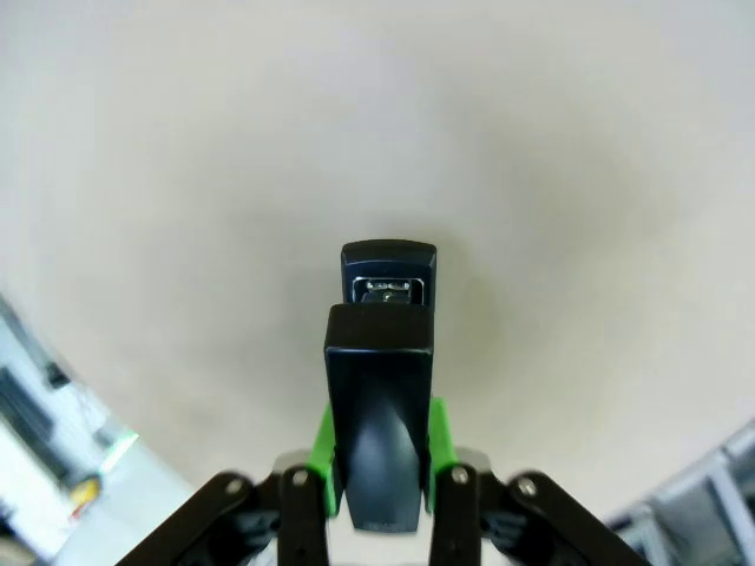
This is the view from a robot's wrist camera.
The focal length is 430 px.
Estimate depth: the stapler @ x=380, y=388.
10.5 cm.
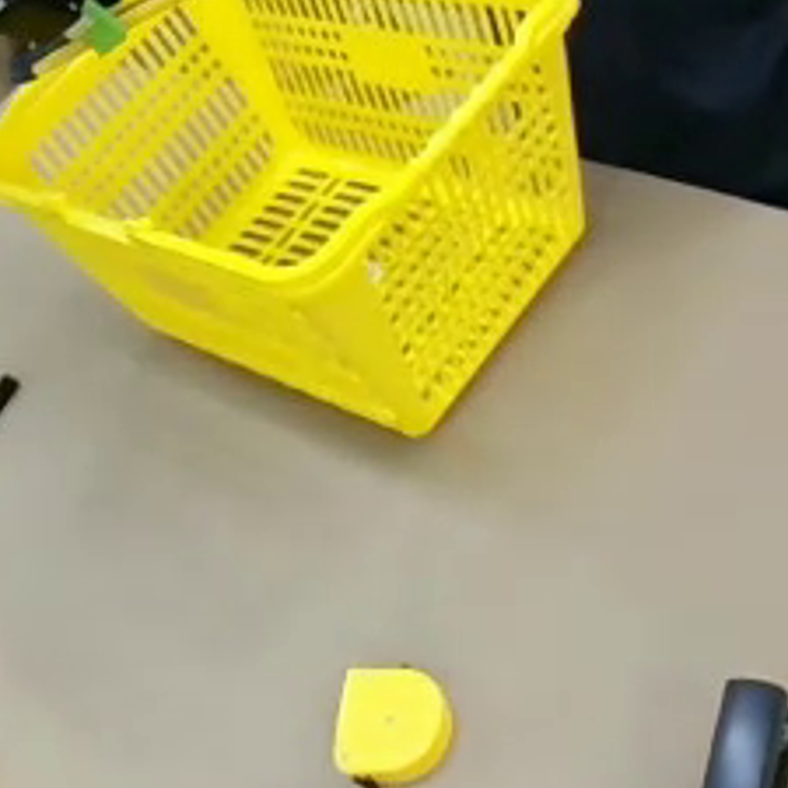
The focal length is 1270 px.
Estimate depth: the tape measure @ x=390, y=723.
64.1 cm.
